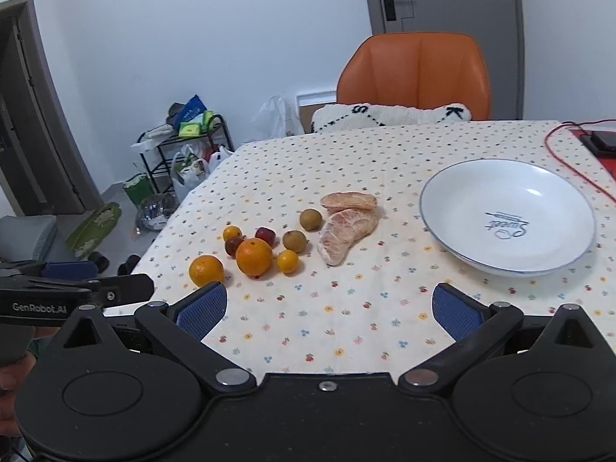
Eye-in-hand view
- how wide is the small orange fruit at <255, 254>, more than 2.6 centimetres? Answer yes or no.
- yes
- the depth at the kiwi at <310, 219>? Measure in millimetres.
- About 388 millimetres from the camera.
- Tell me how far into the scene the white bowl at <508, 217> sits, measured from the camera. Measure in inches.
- 13.3 inches.
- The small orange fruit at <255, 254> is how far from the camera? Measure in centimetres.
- The small orange fruit at <255, 254> sits about 33.4 centimetres away.
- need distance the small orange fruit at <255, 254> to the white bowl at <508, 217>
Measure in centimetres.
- Close to 29.3 centimetres.
